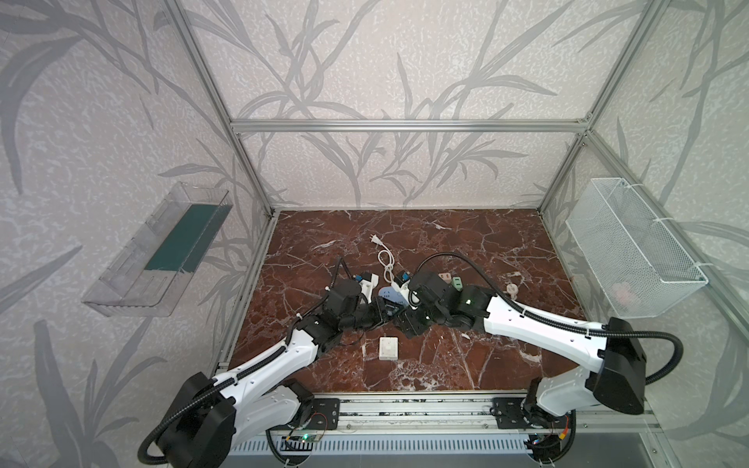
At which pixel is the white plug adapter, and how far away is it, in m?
(389, 346), 0.839 m
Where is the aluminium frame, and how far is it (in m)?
(237, 127), 0.955 m
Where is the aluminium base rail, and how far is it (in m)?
(359, 415), 0.766 m
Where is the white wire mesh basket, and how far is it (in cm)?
(651, 279), 61.5 cm
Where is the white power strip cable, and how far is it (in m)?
(386, 257), 1.078 m
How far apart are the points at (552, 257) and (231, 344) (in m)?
1.153
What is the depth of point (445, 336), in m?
0.892
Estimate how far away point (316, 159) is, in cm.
109.2
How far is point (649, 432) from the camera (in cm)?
72.8
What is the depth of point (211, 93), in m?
0.863
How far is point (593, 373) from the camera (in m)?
0.482
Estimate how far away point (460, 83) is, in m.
0.890
